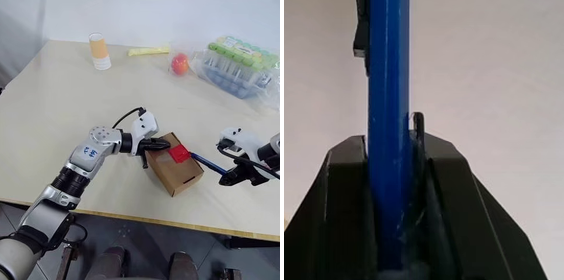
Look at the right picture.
From where this photo was taken, how far away is point 337,204? Tell me briefly.
The camera is 2.6 inches from point 337,204.
1 inch — is the blue cutter at pixel 387,61 closer than that to the camera?
No.
What's the distance from my viewpoint to point 463,182? Tell me briefly.
2.9 inches, roughly.
Farther one, point 479,212 or point 549,189? Tell me briefly.
I'd go with point 549,189.
What's the distance to point 533,20 from the camera position? Tell me briefly.
That's 5.8 inches.
